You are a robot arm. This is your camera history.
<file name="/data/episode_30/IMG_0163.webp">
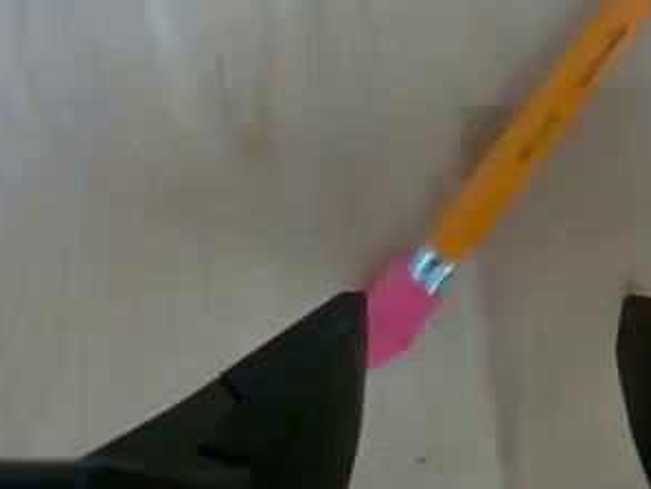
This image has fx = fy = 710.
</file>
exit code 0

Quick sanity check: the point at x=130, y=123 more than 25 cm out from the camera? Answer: no
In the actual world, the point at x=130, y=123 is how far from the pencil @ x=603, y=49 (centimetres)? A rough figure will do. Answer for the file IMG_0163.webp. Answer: 8 cm
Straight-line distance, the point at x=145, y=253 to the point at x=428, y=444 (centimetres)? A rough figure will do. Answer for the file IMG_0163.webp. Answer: 6 cm
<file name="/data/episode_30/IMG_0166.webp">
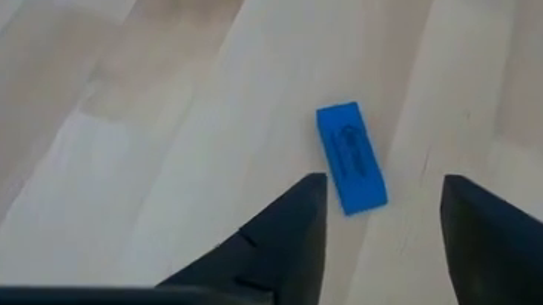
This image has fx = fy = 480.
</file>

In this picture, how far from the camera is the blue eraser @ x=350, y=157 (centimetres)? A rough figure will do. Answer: 21 cm
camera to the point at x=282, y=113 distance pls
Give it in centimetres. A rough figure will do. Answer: 23 cm
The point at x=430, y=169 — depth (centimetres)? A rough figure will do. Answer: 22 cm
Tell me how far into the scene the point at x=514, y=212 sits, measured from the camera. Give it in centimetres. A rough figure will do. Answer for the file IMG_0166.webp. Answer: 8 cm
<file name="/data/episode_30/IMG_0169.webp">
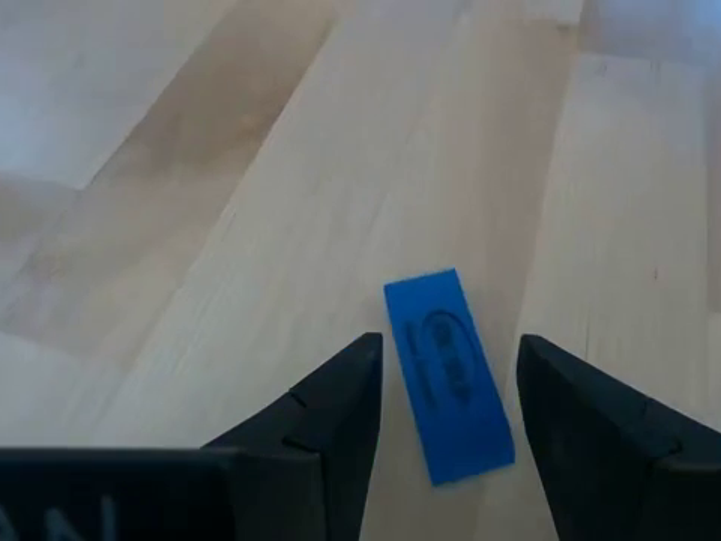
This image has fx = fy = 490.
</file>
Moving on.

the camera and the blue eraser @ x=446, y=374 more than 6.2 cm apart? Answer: yes
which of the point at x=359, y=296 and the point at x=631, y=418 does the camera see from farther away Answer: the point at x=359, y=296
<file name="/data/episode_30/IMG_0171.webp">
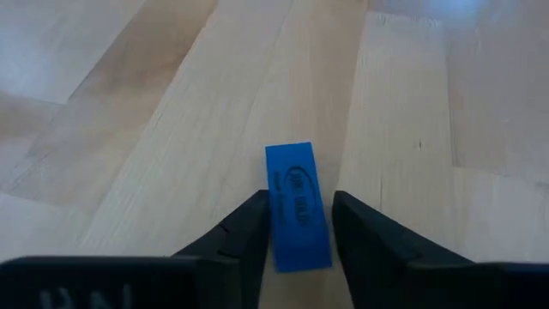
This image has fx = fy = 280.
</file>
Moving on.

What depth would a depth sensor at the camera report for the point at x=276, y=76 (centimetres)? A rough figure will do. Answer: 14 cm
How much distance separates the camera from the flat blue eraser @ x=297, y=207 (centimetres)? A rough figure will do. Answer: 10 cm
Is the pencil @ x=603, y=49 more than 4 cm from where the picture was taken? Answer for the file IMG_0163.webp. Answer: yes
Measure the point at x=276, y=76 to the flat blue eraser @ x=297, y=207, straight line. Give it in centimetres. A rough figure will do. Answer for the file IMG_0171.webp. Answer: 7 cm
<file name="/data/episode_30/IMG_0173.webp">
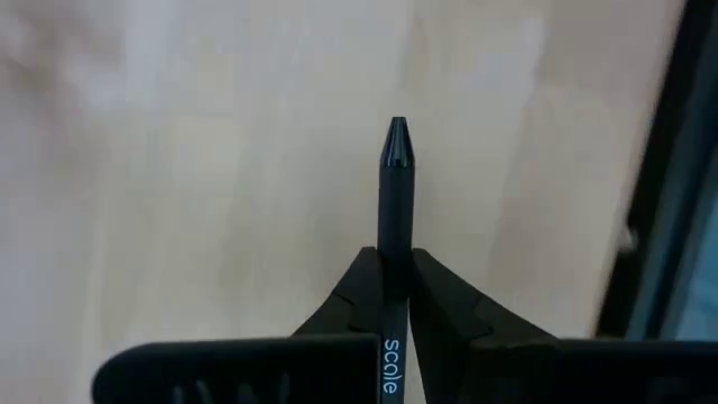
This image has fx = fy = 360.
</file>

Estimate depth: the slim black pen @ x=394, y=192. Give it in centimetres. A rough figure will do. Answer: 9 cm
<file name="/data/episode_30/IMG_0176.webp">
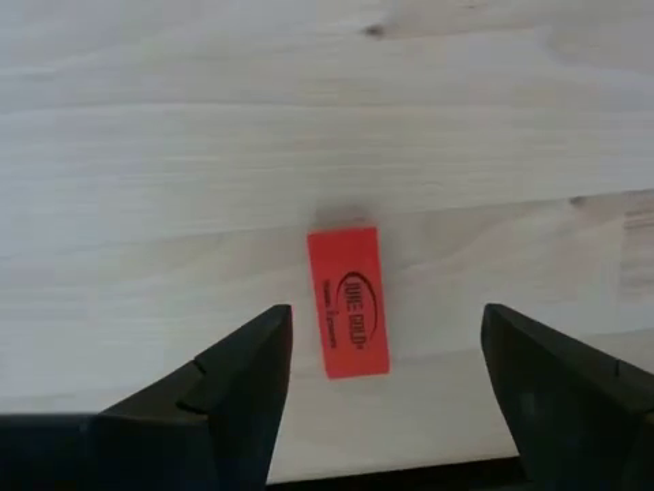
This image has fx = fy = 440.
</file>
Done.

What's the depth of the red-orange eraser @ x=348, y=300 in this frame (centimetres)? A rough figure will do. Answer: 13 cm
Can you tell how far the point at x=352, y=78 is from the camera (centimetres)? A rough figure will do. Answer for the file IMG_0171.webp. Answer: 14 cm
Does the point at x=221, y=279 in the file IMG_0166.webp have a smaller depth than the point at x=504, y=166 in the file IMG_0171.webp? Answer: yes
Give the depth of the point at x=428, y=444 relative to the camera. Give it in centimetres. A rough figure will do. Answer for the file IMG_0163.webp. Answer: 14 cm
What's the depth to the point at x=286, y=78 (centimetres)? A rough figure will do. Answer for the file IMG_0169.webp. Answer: 18 cm
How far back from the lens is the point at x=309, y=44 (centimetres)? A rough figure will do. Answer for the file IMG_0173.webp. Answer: 13 cm
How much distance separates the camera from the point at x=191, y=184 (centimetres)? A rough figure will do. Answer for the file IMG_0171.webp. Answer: 12 cm
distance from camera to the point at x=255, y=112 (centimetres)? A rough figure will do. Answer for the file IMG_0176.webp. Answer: 12 cm
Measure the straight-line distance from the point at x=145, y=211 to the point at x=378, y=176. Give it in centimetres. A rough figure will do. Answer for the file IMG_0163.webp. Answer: 4 cm
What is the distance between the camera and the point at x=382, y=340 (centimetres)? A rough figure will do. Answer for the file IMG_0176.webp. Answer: 14 cm
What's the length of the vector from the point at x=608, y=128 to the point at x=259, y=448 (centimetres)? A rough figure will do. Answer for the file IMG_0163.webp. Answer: 8 cm
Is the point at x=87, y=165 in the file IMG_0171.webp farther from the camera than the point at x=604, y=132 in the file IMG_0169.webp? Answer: no
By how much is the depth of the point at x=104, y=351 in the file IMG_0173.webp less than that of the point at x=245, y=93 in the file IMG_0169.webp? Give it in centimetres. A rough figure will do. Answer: 5 cm
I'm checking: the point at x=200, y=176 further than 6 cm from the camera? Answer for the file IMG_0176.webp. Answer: yes
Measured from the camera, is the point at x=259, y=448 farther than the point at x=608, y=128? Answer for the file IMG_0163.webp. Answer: no
